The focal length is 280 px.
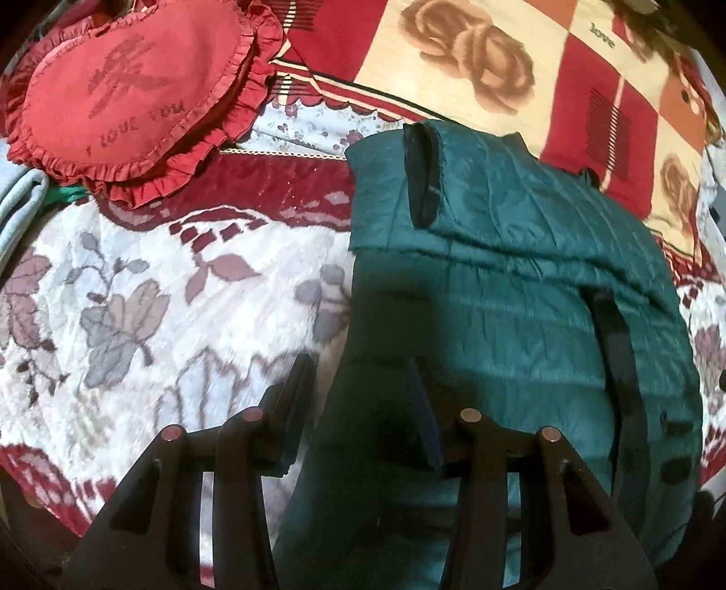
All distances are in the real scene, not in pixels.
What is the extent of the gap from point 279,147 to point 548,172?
32.7cm

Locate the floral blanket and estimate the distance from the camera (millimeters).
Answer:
(135,309), 207 millimeters

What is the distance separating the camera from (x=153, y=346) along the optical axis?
7.24 inches

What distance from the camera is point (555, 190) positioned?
20.0cm

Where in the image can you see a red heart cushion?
[132, 91]

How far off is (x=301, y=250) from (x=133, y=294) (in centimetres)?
18.5

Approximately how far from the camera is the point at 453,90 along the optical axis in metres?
0.27

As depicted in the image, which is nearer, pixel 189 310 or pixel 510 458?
pixel 510 458

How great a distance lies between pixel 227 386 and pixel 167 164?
0.948 feet

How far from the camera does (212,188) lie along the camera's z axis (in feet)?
0.96

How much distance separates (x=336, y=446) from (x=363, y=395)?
30 mm

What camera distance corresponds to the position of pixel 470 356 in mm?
152

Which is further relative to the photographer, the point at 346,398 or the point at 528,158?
the point at 528,158

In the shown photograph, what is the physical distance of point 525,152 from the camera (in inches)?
10.75

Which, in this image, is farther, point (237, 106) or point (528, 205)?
point (237, 106)

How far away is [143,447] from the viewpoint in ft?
0.45

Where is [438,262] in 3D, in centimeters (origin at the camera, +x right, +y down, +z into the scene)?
(5.6, -2.5, 19.2)

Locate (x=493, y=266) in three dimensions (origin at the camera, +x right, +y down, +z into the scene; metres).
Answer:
(0.101, -0.024, 0.193)

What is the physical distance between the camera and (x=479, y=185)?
0.594 ft
